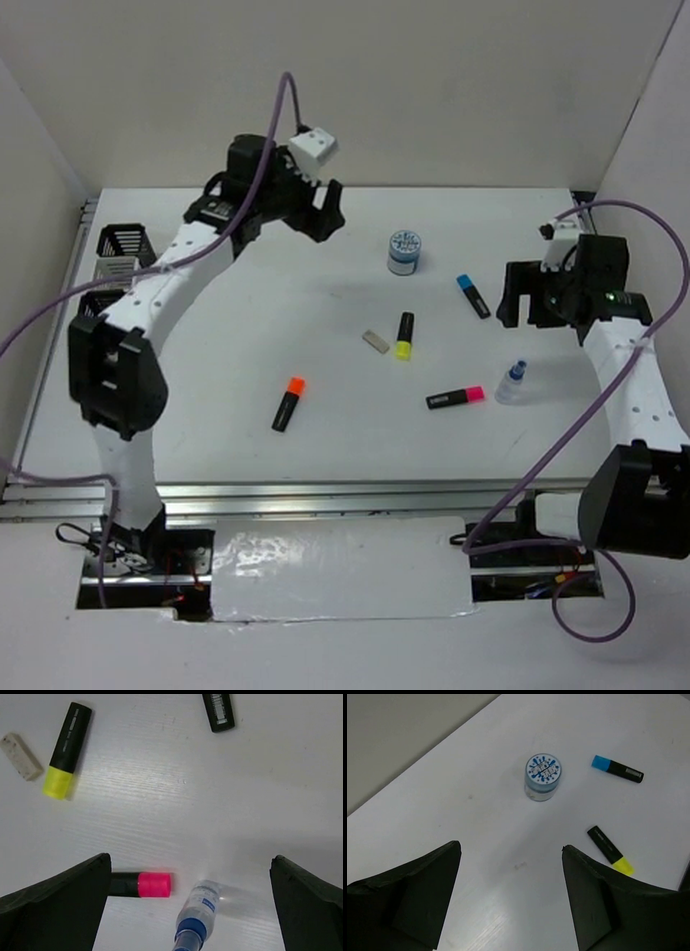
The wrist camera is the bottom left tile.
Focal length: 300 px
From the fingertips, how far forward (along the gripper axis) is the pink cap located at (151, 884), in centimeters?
6.8 cm
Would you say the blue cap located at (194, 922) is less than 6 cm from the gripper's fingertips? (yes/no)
No
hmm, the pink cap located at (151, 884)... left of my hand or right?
Left
